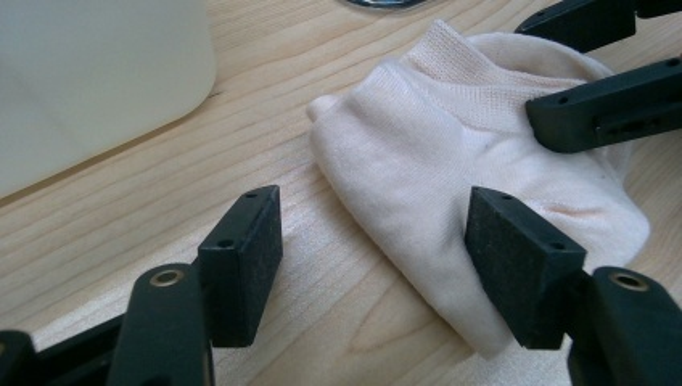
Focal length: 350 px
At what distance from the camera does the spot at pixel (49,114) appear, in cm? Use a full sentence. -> The spot at pixel (49,114) is at a depth of 9.5 centimetres.
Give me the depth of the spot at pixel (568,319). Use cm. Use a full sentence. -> The range from the camera to the spot at pixel (568,319) is 6.4 centimetres.
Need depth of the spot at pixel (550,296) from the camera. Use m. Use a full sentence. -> The range from the camera to the spot at pixel (550,296) is 0.064 metres.
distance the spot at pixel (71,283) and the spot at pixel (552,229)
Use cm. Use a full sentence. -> The vector from the spot at pixel (71,283) to the spot at pixel (552,229) has a length of 12.4 centimetres.
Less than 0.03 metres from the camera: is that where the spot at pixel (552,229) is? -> no
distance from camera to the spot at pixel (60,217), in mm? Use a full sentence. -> Seen from the camera, the spot at pixel (60,217) lies at a depth of 108 millimetres.
